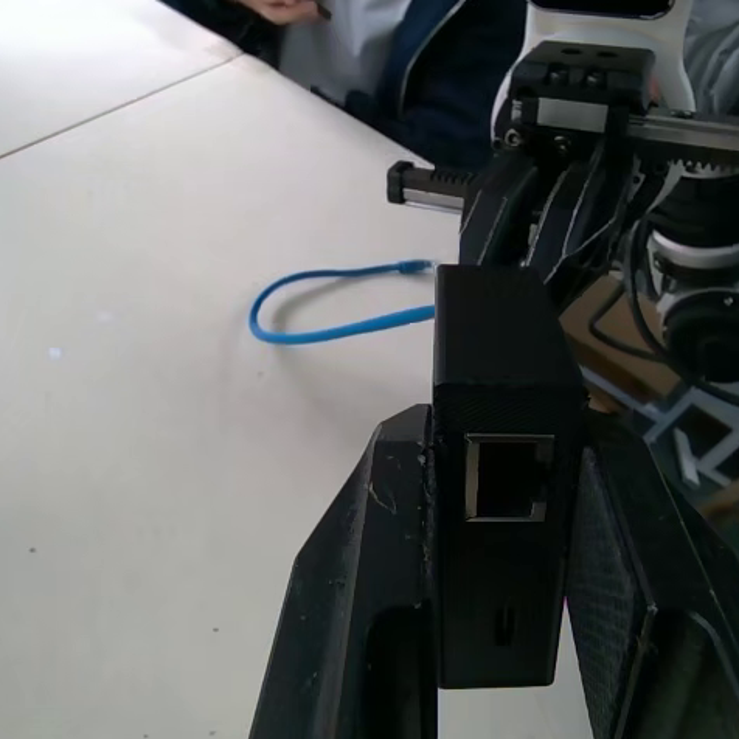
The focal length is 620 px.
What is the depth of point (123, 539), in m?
0.23
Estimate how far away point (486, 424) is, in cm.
8.0
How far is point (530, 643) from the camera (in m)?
0.09
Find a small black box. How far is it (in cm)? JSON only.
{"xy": [500, 468], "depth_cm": 8.1}
